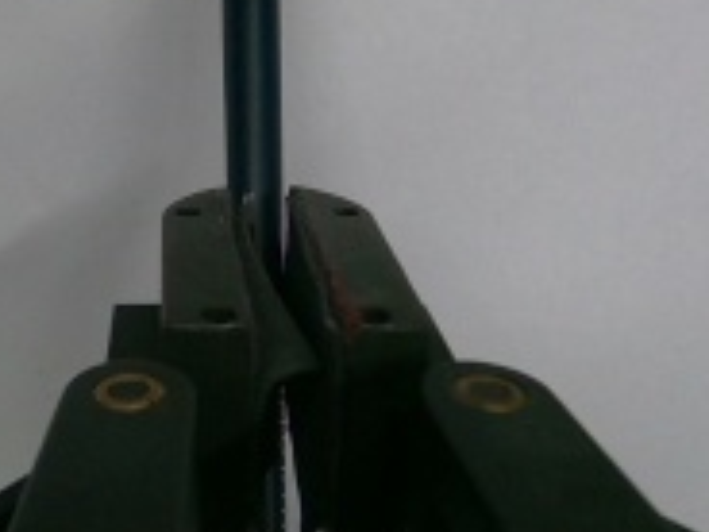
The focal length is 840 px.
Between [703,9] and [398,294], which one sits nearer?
[398,294]

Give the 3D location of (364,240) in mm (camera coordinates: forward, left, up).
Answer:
(94, -1, 3)

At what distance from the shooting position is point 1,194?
4.86 inches

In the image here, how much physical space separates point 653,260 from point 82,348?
0.094 m

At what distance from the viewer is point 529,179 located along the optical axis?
145 mm

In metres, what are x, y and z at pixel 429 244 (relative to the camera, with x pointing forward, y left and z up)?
(0.140, -0.011, 0.004)

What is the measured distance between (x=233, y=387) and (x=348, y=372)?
11 millimetres

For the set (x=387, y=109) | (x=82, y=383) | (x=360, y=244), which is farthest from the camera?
(x=387, y=109)

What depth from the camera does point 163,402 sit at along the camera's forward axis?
6.9 centimetres

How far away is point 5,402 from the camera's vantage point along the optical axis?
0.122 metres

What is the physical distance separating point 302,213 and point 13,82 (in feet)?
0.196

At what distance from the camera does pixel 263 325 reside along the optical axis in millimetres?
87

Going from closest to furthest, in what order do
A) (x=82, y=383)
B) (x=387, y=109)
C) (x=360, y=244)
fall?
1. (x=82, y=383)
2. (x=360, y=244)
3. (x=387, y=109)

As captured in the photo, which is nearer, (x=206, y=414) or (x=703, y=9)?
(x=206, y=414)

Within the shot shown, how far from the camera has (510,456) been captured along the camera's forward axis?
6.9cm

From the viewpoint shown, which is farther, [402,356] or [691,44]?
[691,44]

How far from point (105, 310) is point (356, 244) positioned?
0.053 meters

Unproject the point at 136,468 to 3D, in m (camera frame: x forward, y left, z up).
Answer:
(0.061, 0.016, -0.015)

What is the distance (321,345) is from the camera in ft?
0.273

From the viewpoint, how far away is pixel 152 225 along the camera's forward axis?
12.9cm

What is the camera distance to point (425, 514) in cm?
7.8

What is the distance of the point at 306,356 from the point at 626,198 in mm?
83

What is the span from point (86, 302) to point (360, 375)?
0.207 feet
